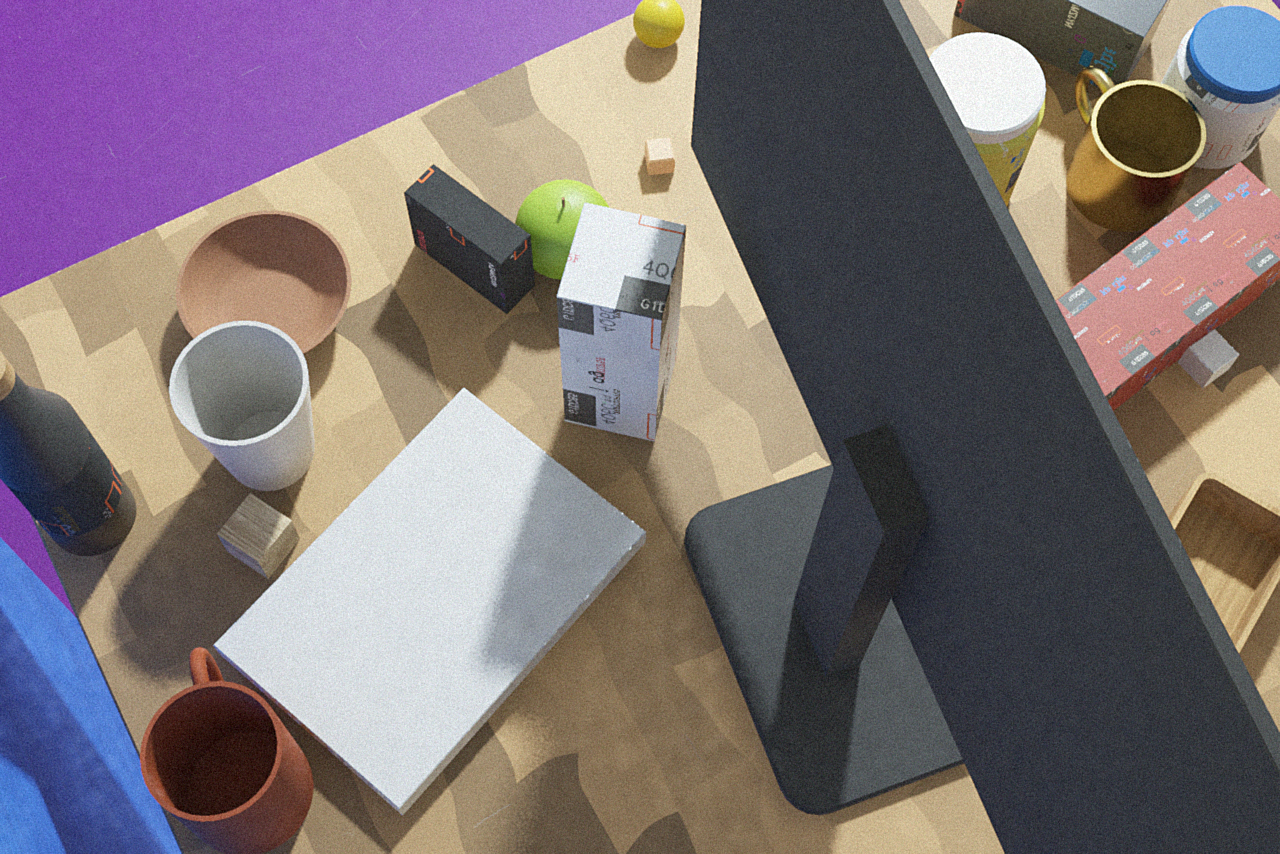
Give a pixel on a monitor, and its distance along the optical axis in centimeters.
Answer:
[947,481], 85.0 centimeters

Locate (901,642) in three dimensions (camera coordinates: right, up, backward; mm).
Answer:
(172, -142, -1146)

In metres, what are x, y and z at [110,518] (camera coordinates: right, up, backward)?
(-0.348, -0.060, -1.144)

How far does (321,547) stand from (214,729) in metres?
0.14

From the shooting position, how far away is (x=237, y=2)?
2269 mm

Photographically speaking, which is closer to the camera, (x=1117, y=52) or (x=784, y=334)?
(x=784, y=334)

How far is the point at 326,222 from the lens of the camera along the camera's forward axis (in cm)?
128.0

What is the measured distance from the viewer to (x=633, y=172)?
1.30m

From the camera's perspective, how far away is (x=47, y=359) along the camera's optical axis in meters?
1.23

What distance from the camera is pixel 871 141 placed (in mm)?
799

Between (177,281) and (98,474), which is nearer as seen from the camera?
(98,474)

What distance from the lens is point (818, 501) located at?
1.19 m

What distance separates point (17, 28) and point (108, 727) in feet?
3.44

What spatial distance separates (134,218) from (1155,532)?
5.673 feet

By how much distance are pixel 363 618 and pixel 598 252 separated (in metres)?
0.29

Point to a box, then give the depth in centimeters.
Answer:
(431, 598), 114.2 centimeters

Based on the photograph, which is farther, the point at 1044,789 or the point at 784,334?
the point at 784,334

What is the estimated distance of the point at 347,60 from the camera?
2235 millimetres

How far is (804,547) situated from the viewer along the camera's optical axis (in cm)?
117.2
